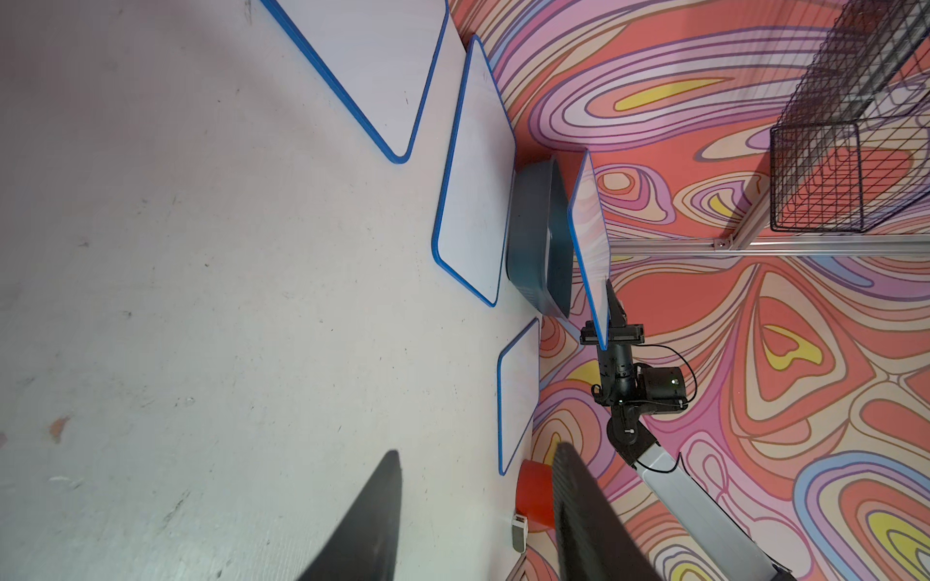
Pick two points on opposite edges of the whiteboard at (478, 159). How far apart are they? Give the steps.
True size: about 30.3 cm
Opposite edges: (463, 284), (490, 69)
Size in the image = sqrt((490 - 463)^2 + (284 - 69)^2) = 217 px
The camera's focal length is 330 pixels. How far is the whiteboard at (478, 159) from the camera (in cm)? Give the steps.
Distance from the camera = focal length * true size / size in the image = 330 * 30.3 / 217 = 46.1 cm
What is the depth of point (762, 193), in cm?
63.4
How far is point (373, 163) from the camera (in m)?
0.26
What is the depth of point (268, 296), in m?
0.18
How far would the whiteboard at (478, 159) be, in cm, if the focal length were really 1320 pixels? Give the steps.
Distance from the camera = focal length * true size / size in the image = 1320 * 30.3 / 217 = 184.3 cm
